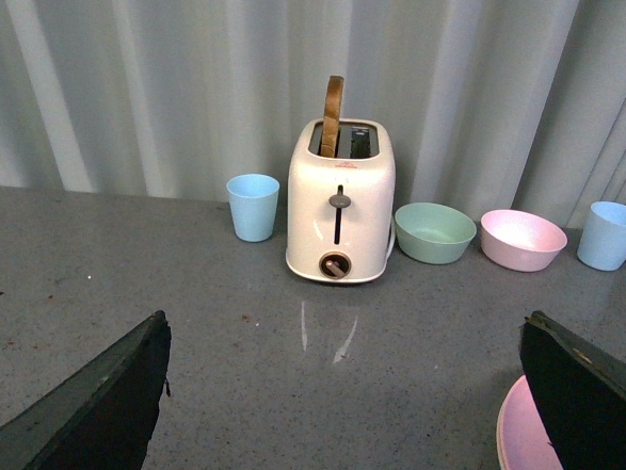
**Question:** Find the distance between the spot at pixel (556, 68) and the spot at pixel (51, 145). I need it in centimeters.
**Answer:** Looks like 80 centimeters.

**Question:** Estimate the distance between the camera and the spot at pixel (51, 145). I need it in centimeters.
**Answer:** That's 72 centimeters.

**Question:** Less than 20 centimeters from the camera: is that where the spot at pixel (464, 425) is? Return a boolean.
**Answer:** false

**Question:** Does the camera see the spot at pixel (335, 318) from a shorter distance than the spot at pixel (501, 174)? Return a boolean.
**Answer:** true

